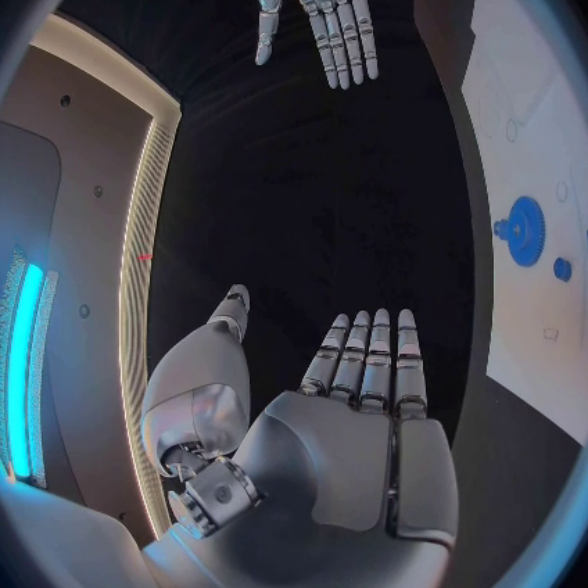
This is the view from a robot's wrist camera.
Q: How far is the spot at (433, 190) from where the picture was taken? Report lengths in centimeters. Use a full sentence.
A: From the viewpoint of this photo, the spot at (433, 190) is 48.6 centimeters away.
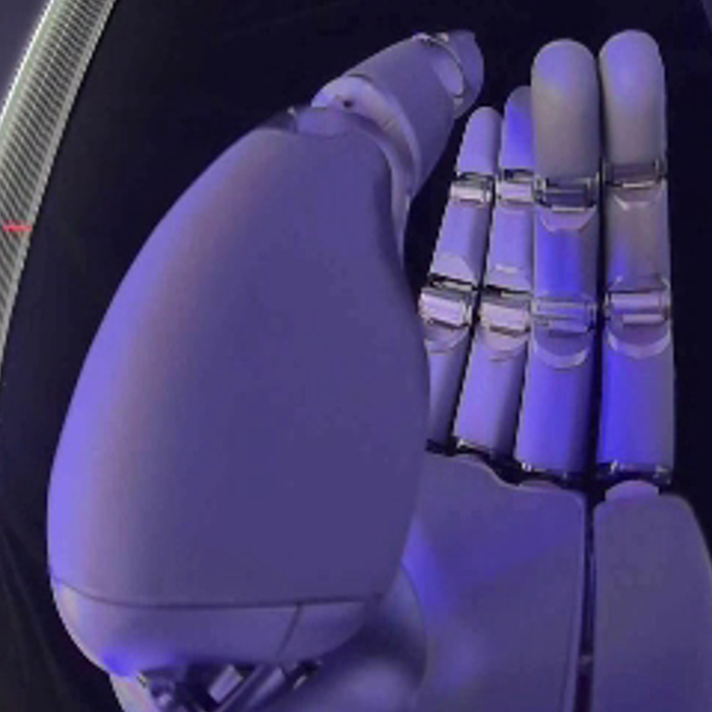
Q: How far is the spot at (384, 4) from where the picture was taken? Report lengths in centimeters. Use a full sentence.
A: From the viewpoint of this photo, the spot at (384, 4) is 67.3 centimeters away.
